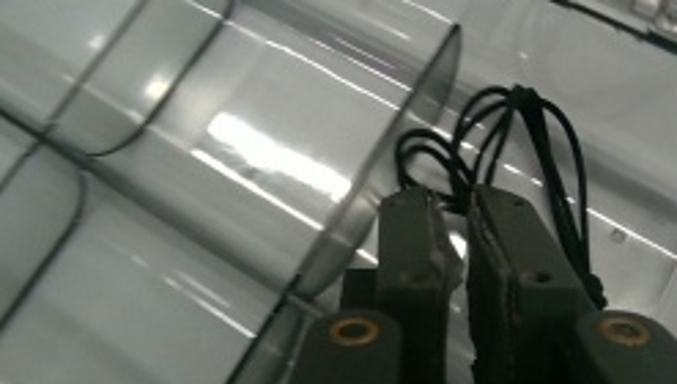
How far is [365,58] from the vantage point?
5.49 inches

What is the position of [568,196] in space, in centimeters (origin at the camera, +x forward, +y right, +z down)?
(12.0, 4.8, 0.1)

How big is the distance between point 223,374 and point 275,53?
2.90 inches

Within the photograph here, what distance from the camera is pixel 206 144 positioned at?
14.1 cm

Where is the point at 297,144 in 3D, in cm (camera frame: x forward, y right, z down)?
(13.6, -0.9, -1.1)

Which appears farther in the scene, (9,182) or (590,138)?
(9,182)

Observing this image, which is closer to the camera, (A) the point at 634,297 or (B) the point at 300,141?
(A) the point at 634,297

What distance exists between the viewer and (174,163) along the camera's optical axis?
141 millimetres

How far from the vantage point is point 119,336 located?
133mm

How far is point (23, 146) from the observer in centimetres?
15.1

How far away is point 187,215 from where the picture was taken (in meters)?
0.14

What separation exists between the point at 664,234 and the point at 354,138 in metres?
0.07

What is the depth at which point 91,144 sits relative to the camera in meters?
0.15

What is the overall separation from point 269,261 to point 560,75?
0.08 metres

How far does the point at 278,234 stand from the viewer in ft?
0.43

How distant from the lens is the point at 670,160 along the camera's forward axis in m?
0.12

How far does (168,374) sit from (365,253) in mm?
49

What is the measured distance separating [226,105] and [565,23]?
0.08 metres

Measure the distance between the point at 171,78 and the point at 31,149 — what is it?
38 mm

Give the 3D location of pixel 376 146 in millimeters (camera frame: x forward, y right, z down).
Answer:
(124, 8, -9)
